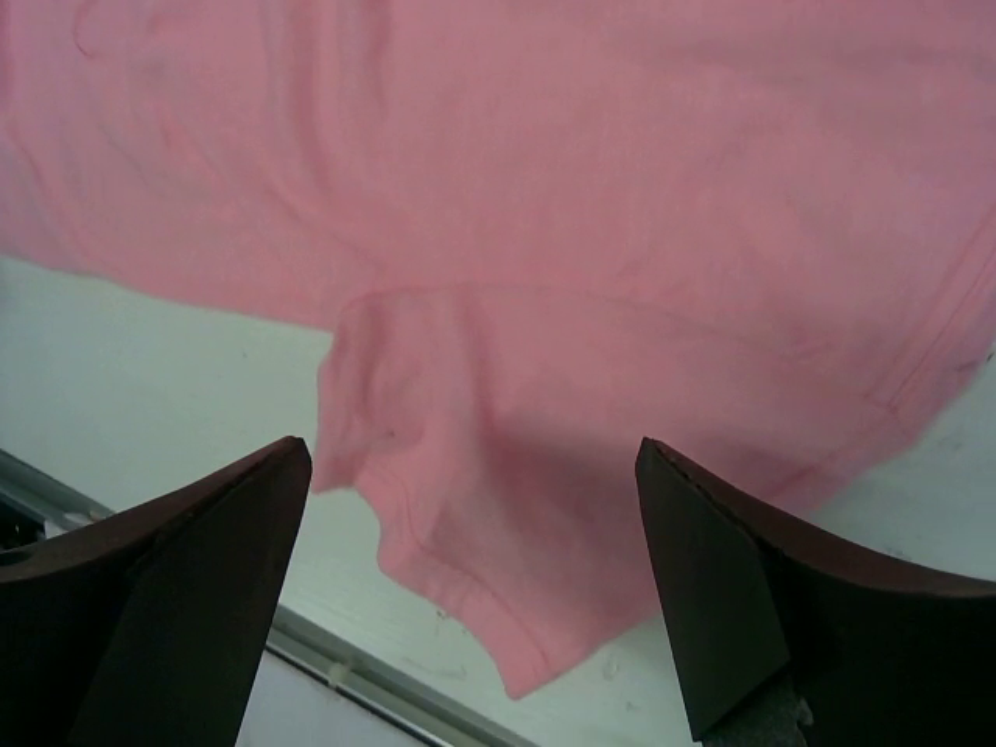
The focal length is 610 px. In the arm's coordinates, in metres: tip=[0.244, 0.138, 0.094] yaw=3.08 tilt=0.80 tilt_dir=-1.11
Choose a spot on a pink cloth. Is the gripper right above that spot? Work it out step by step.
Pink cloth: pixel (579, 226)
Going straight down, the gripper lands at: (585, 387)
Error right in the picture ~ -0.004 m
Error up in the picture ~ 0.057 m
Picture right, in the arm's axes = (cos(yaw), sin(yaw)) = (cos(3.08), sin(3.08)) = (-0.998, 0.062)
Picture up, in the arm's axes = (-sin(yaw), cos(yaw)) = (-0.062, -0.998)
Move = error right * picture right + error up * picture up = -0.004 * (-0.998, 0.062) + 0.057 * (-0.062, -0.998) = (0.000, -0.057) m
New position = tip + move = (0.244, 0.138) + (0.000, -0.057) = (0.244, 0.081) m
Length of the move = sqrt(0.000**2 + (-0.057)**2) = 0.057 m
Lined up (within 0.02 m)? 0.057 >= 0.02, so no
